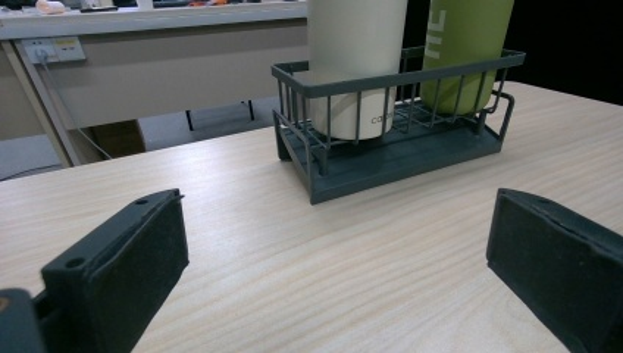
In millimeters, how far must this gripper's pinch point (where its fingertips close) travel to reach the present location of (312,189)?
165

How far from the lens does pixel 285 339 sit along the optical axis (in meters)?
0.176

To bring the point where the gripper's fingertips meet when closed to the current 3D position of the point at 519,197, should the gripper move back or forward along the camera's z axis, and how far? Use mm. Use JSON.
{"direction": "back", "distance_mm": 28}

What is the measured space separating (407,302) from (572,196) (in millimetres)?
206

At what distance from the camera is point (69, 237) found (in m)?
0.255

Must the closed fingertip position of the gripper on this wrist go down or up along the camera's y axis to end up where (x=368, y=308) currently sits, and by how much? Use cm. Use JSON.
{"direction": "down", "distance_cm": 7.2}

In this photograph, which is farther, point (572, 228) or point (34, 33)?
point (34, 33)

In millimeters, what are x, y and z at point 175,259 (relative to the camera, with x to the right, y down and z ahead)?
(-37, 22, 86)

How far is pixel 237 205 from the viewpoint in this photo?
0.288 m

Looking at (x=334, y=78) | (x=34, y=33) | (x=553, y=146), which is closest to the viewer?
(x=334, y=78)

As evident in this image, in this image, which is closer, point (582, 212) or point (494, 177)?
point (582, 212)

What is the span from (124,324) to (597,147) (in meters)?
0.480

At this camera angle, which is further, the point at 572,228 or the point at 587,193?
the point at 587,193

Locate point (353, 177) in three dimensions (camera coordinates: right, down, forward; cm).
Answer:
(3.9, 0.0, 29.6)

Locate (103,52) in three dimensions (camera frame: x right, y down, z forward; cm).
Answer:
(-81.8, -49.0, 124.4)

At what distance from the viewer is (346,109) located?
0.268 m

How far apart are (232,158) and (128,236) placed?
31.1 cm

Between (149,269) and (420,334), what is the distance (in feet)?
0.517

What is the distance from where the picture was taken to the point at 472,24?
0.922 ft

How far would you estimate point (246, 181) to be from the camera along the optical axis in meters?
0.324

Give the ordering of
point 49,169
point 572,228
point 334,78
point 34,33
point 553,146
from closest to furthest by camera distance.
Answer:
point 572,228, point 334,78, point 553,146, point 34,33, point 49,169

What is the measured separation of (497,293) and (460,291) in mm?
22

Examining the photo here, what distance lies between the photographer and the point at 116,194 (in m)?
0.308

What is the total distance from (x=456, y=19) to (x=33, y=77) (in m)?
1.487

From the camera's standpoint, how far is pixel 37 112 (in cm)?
123.2

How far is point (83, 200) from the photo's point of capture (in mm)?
301

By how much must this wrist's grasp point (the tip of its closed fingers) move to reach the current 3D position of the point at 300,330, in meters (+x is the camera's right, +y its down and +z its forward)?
(-0.016, 0.080, 0.067)
